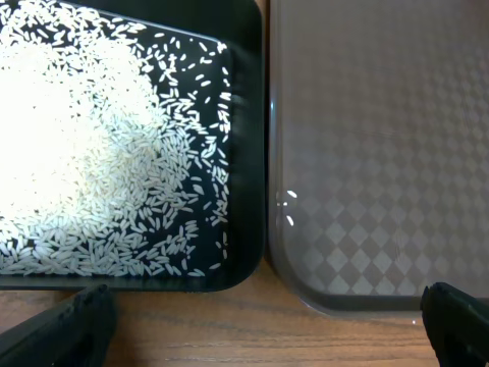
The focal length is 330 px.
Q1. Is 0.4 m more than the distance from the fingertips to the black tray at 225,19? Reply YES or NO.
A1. YES.

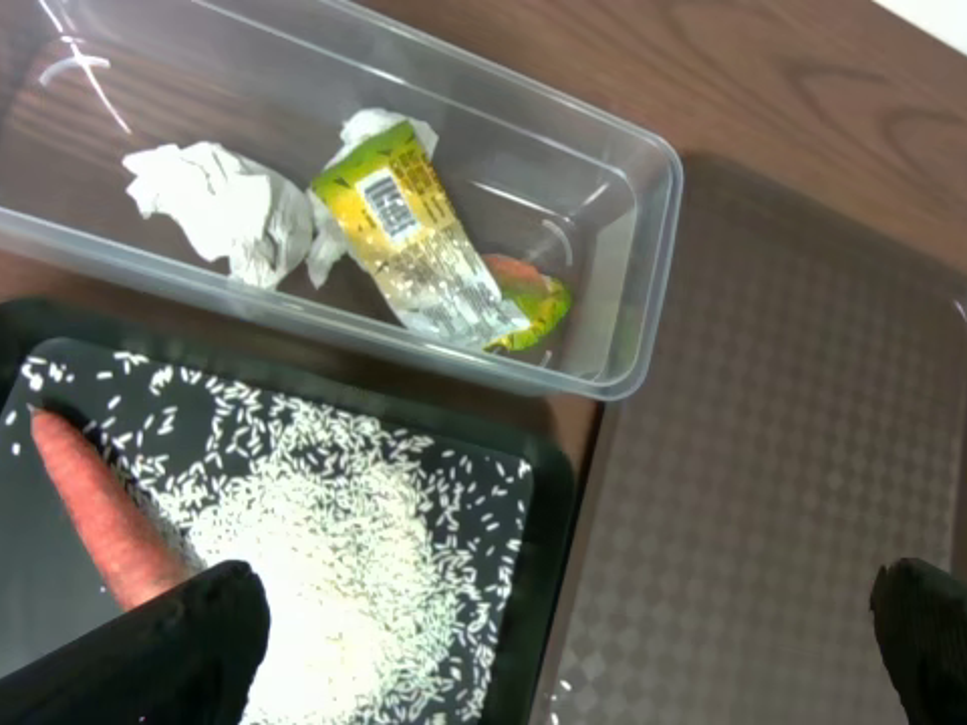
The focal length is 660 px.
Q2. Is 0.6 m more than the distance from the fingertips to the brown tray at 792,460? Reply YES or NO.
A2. YES.

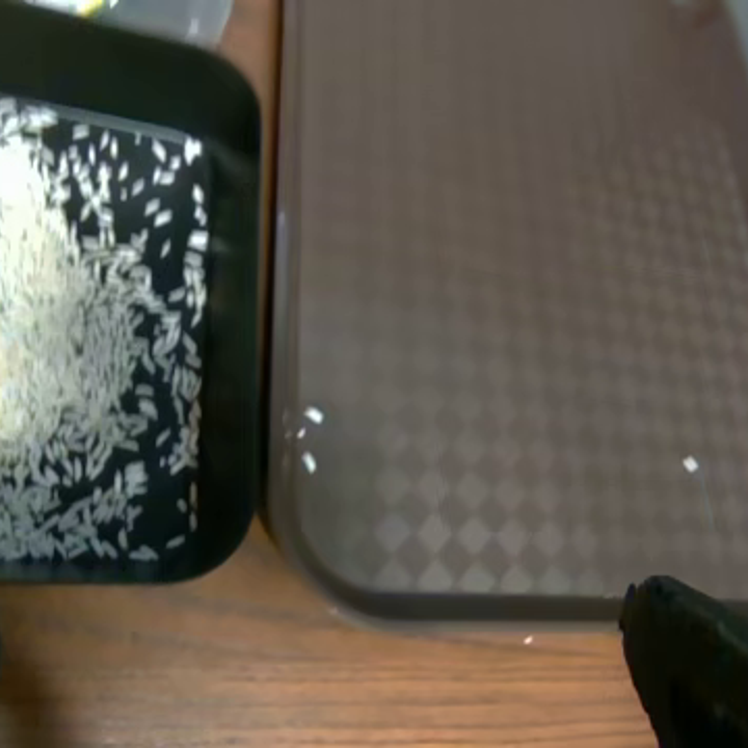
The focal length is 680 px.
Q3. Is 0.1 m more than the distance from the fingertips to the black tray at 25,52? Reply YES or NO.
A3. NO.

